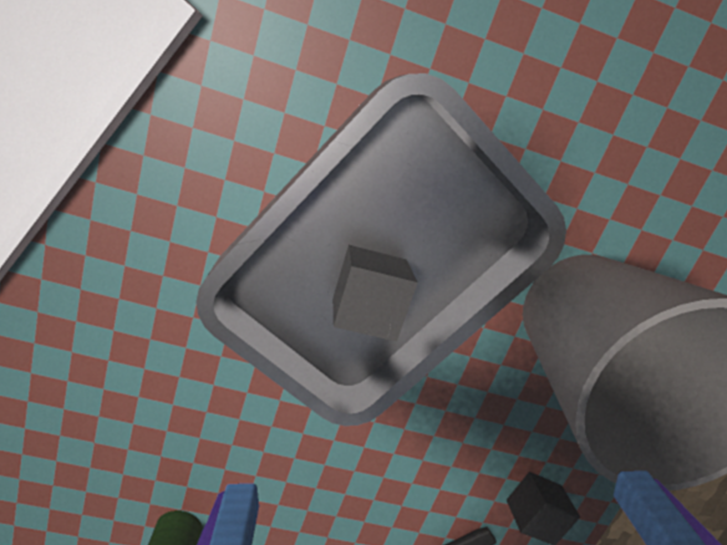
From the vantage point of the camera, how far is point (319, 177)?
17.5cm

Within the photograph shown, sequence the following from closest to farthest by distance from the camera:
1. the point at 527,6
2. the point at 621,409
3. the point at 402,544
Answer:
the point at 527,6
the point at 621,409
the point at 402,544

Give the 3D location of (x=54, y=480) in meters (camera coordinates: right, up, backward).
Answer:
(-0.164, -0.110, -0.247)

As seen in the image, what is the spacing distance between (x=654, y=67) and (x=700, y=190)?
6.1cm

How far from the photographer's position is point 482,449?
0.853 ft

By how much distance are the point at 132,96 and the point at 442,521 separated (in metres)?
0.270

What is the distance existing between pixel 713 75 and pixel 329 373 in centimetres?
21.1

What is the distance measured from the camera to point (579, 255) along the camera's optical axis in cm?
22.0

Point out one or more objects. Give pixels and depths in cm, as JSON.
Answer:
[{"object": "cylinder", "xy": [173, 538], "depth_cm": 24.5}, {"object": "cup", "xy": [656, 380], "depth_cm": 20.9}, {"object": "tray", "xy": [392, 212], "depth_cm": 20.4}, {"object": "block", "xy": [372, 293], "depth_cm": 18.8}]

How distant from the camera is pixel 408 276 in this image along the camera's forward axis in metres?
0.191

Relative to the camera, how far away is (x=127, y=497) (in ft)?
0.835

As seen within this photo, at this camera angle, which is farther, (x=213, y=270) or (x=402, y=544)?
(x=402, y=544)

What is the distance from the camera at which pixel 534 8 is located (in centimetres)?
18.2

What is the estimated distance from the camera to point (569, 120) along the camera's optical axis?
0.652ft

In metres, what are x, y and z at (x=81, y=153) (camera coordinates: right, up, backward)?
(-0.109, 0.046, -0.178)

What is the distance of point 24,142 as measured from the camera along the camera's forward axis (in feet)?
0.600

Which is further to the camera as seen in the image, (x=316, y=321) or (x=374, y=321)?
(x=316, y=321)

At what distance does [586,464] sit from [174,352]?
0.231 meters
